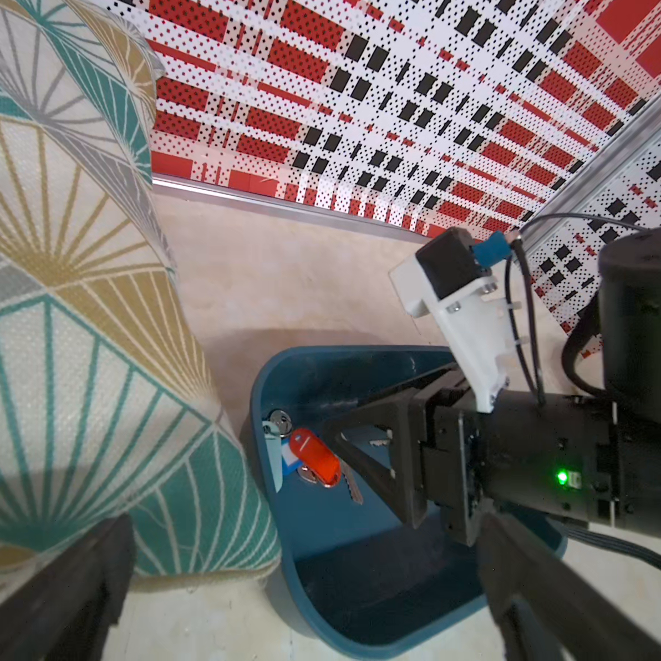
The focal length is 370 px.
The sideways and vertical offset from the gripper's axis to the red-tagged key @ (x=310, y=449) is 0.5 centimeters right and 11.8 centimeters down.
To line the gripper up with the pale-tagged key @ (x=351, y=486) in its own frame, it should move 3.7 centimeters right and 14.8 centimeters down.
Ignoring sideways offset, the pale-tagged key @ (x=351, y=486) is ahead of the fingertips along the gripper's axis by 14.3 centimeters.
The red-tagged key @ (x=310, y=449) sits 28.3 centimeters from the camera.
